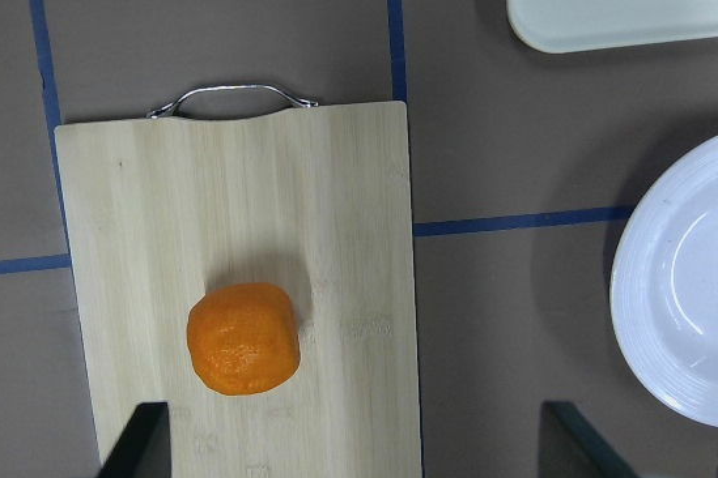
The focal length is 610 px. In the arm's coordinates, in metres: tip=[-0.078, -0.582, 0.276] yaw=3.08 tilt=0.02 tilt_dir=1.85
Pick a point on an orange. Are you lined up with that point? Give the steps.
Orange: at (243, 337)
Spot straight below the gripper: (320, 230)
Offset right in the picture: about -0.050 m
Offset up in the picture: about -0.053 m
Picture right, in the arm's axes = (cos(yaw), sin(yaw)) = (cos(3.08), sin(3.08)) = (-0.998, 0.062)
Picture up, in the arm's axes = (-sin(yaw), cos(yaw)) = (-0.062, -0.998)
Move = offset right * picture right + offset up * picture up = -0.050 * (-0.998, 0.062) + (-0.053) * (-0.062, -0.998) = (0.053, 0.050) m
New position = tip + move = (-0.078, -0.582) + (0.053, 0.050) = (-0.025, -0.532) m
Length of the move = sqrt(0.053^2 + 0.050^2) = 0.073 m
Lined up (within 0.02 m)? 0.073 >= 0.02, so no
